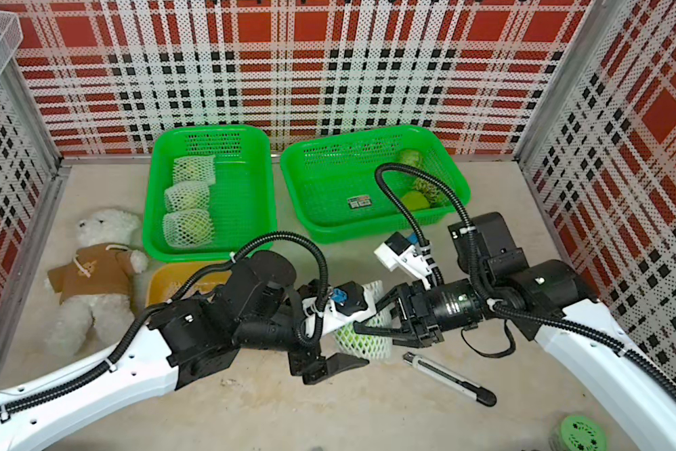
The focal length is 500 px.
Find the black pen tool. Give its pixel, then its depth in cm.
(480, 393), 86.0 cm
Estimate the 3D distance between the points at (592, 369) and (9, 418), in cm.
53.5
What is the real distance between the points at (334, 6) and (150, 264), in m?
0.617
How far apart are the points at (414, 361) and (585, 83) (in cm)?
68.9
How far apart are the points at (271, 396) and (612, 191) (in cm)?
75.8
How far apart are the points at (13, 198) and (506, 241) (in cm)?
99.5
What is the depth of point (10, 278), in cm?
107.6
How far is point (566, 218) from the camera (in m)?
1.113
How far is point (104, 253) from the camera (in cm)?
96.1
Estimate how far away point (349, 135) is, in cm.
126.4
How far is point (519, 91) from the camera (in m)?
1.135
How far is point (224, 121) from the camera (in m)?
1.221
